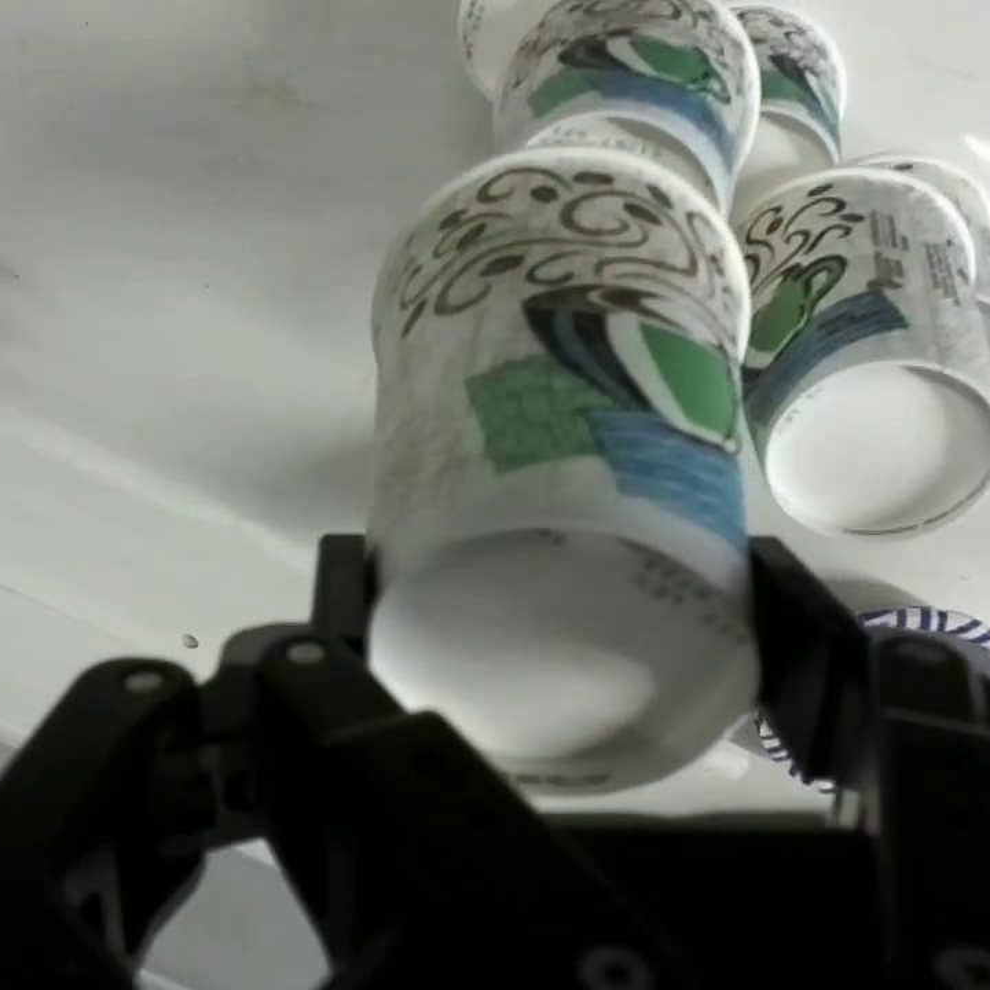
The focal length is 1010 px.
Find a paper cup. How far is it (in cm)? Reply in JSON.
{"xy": [561, 461], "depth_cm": 14.7}
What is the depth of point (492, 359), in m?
0.165
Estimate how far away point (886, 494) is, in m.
0.290
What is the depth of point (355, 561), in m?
0.151
